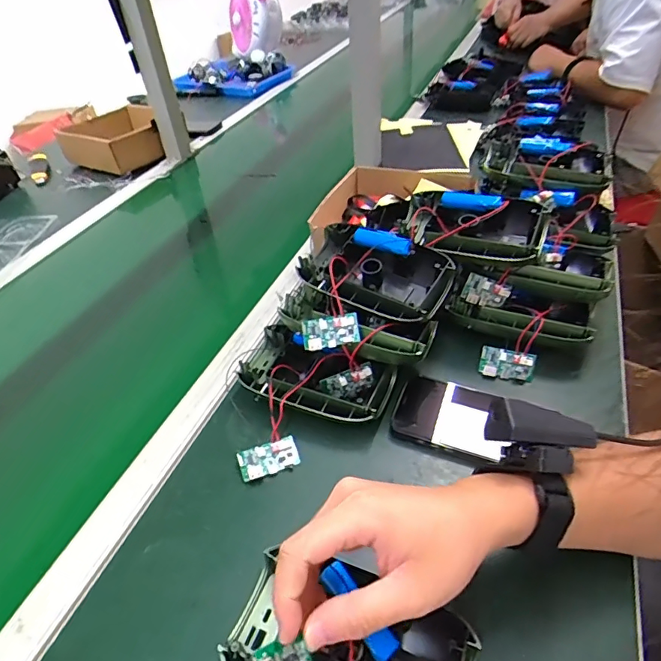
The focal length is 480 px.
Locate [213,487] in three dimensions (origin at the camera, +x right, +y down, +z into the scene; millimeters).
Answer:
(-107, 145, 445)

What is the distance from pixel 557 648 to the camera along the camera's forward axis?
33.6 cm

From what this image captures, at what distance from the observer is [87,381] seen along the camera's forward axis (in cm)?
110.7

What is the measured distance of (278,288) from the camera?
664 mm

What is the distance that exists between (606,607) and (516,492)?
12.1 centimetres

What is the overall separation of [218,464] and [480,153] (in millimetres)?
788

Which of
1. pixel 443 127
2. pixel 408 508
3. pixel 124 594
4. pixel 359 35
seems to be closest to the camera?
pixel 408 508

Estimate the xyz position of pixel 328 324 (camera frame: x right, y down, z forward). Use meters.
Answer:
(-0.002, -0.006, 0.477)

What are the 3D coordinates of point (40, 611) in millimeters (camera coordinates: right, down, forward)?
(-227, 220, 379)

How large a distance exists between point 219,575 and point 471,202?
1.493 ft

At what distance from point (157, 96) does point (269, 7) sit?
0.772 meters

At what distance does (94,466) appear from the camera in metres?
1.131

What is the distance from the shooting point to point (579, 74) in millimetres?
1054

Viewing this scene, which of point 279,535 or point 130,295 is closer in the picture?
point 279,535

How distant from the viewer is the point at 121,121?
1145mm

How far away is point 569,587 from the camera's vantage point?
0.352 m

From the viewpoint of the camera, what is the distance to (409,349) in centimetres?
47.3

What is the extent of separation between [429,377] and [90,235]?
85.8 cm

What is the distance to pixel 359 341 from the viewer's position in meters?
0.472

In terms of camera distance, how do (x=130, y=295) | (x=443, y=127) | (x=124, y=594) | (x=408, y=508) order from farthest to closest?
(x=130, y=295) → (x=443, y=127) → (x=124, y=594) → (x=408, y=508)

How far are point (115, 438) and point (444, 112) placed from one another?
108.8 cm

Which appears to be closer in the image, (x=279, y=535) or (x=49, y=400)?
(x=279, y=535)
